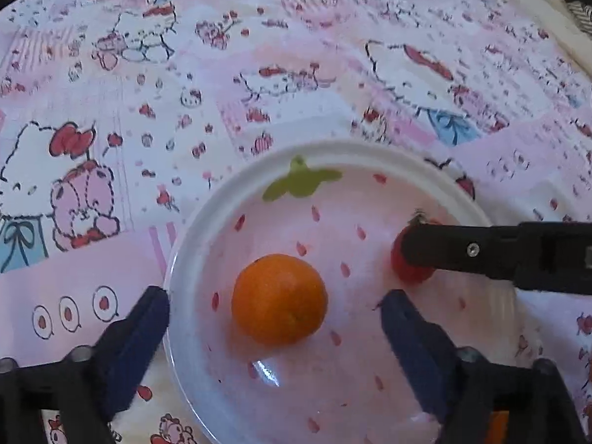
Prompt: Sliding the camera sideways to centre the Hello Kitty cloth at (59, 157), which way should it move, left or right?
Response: left

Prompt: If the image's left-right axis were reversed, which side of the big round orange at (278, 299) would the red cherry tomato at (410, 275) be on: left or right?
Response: left

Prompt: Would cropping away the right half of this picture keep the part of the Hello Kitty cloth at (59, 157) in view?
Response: yes

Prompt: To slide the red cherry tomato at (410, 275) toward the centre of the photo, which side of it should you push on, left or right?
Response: right

